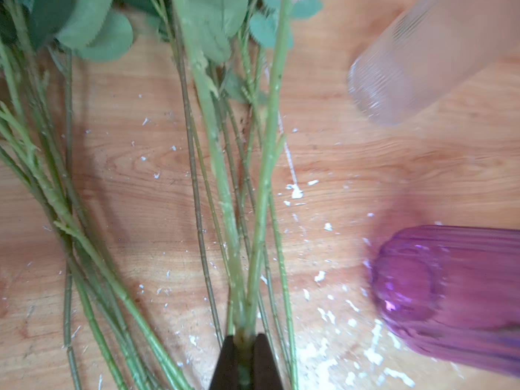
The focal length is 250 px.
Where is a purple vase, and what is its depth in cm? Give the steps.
Pixel: (486, 296)
Opposite edges: (480, 367), (490, 229)
Span in the image = sqrt((490 - 480)**2 + (367 - 229)**2) = 138 px
Real span ~ 9.0 cm
Distance = focal length * real span / span in the image = 250 * 9.0 / 138 = 16.3 cm
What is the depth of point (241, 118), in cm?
24.2
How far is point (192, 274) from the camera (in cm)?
20.8
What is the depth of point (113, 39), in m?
0.21
